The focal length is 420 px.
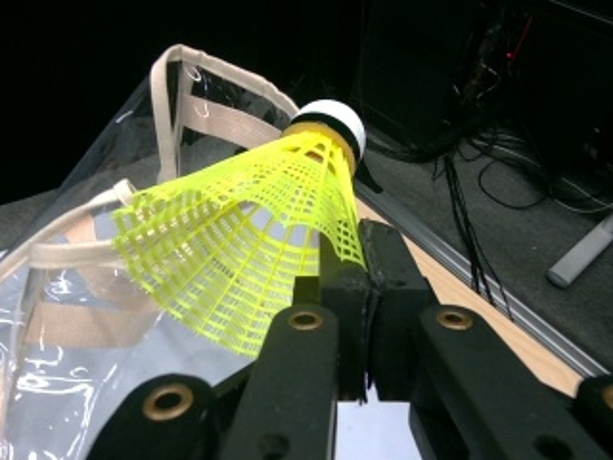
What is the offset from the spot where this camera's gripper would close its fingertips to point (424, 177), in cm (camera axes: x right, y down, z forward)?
(44.3, -21.0, 148.1)

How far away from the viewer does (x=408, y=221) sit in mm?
1408

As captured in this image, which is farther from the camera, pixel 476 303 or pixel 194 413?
pixel 476 303

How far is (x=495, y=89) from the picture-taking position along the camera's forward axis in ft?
5.655

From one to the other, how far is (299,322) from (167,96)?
0.904 feet

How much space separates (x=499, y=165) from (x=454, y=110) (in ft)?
0.952

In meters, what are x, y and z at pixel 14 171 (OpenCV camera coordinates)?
(-0.728, -0.146, 1.058)

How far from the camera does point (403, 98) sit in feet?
5.220

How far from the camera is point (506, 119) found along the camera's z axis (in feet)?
5.994

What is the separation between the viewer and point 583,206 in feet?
5.014

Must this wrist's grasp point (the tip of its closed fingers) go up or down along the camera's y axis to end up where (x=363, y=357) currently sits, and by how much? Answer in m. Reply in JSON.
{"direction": "down", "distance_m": 0.019}

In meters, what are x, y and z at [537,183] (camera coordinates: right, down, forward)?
(0.914, -0.186, 1.610)

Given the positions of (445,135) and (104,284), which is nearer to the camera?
(104,284)

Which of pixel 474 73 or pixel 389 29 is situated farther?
pixel 474 73

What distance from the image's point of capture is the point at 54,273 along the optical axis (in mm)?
255

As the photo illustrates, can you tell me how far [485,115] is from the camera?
174.5cm

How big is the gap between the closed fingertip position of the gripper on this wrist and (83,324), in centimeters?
21.5

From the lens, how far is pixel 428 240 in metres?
1.356

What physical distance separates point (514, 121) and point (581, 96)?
1.236 feet

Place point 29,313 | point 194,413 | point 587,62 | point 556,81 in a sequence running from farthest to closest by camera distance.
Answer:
point 556,81
point 587,62
point 29,313
point 194,413

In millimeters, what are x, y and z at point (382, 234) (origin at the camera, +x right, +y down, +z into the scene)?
(19, 1, 103)

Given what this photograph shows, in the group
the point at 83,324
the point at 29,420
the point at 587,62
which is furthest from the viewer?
the point at 587,62

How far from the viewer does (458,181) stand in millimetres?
1591

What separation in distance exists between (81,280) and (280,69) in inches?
53.69

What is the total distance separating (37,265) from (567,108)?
1.709m

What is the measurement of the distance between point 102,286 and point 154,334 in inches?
4.01

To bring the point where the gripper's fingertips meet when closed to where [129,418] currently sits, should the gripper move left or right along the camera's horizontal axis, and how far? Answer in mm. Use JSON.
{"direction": "left", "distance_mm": 36}
